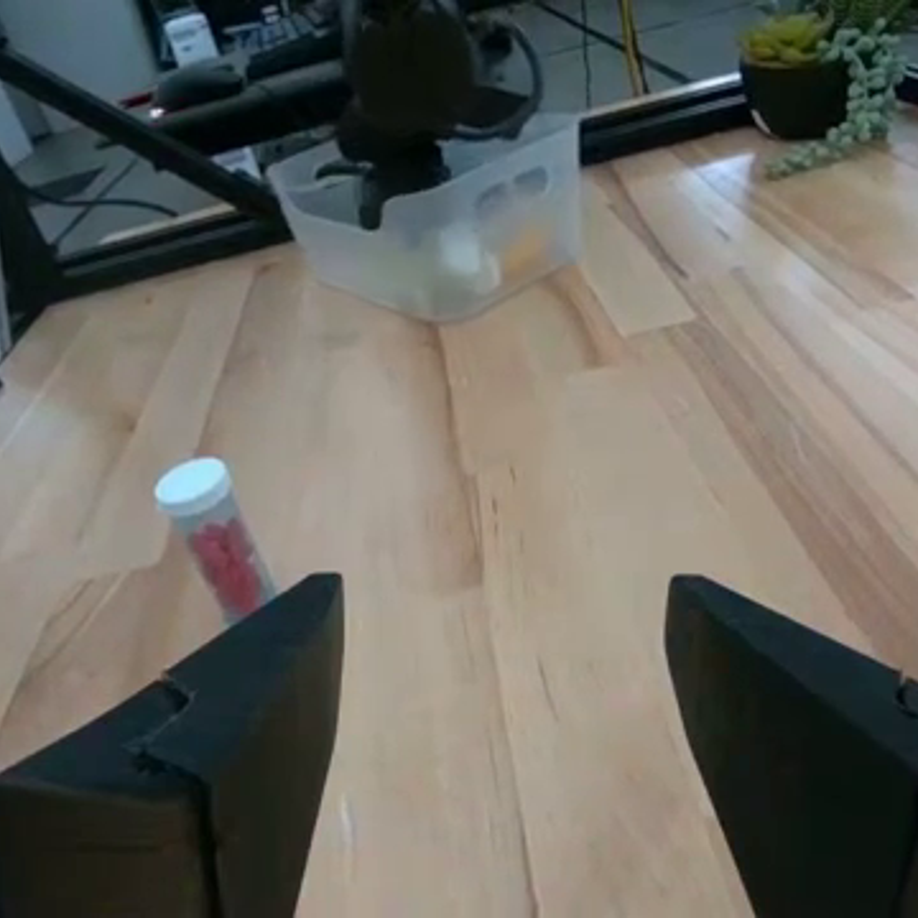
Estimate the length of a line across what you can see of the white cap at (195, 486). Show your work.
Actual size ~ 2.5 cm
Edges: (158, 505), (225, 472)
Size in the image = sqrt((225 - 158)**2 + (505 - 472)**2) = 75 px
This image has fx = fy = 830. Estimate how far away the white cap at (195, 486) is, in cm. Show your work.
Depth = focal length * actual size / size in the image = 830 * 2.5 / 75 = 27.7 cm
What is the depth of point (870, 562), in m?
0.268
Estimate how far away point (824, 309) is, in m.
0.404
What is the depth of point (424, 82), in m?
0.401
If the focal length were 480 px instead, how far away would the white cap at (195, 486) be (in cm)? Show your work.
Depth = focal length * actual size / size in the image = 480 * 2.5 / 75 = 16.0 cm
